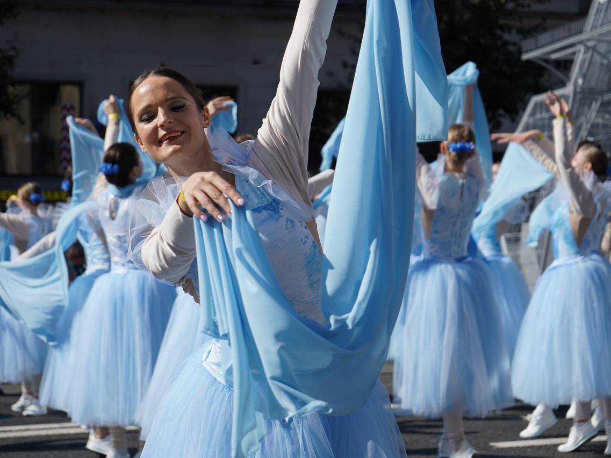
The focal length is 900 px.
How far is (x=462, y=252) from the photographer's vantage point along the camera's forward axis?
6702 mm

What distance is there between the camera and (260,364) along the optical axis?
2335 millimetres

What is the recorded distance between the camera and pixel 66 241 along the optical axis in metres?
7.39

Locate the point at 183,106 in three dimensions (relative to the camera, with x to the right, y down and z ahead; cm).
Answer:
(-37, -37, 272)

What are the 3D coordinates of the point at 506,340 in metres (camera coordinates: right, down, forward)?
(1.92, 1.07, 8.64)

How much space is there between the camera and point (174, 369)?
5602 millimetres

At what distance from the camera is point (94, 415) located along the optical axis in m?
6.02

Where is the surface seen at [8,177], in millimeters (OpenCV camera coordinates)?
(-7279, -1253, 22106)

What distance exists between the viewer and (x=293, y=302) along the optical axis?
2.68m

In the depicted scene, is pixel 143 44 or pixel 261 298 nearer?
pixel 261 298

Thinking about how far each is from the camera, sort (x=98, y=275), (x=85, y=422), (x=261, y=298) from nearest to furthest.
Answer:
1. (x=261, y=298)
2. (x=85, y=422)
3. (x=98, y=275)

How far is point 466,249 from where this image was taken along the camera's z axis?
6734mm

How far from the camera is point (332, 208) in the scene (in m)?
2.49

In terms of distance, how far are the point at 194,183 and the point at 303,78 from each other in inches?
25.6

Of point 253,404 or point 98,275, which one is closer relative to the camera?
point 253,404

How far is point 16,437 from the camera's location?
7.31 meters

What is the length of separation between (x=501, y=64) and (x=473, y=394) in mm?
11650

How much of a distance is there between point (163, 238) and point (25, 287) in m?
5.64

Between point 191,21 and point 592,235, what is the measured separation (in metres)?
18.0

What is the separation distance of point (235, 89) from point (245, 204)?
20804 millimetres

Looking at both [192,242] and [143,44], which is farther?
[143,44]

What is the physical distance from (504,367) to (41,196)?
5.72m

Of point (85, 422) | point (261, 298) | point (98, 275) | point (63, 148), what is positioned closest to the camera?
point (261, 298)
